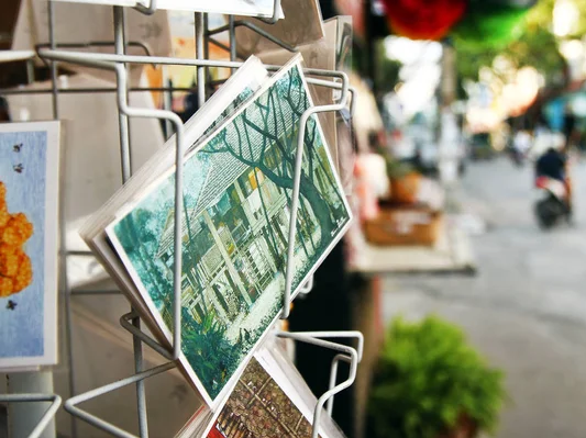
The span of the postcard at (234, 231) along its longest direction is six inches.
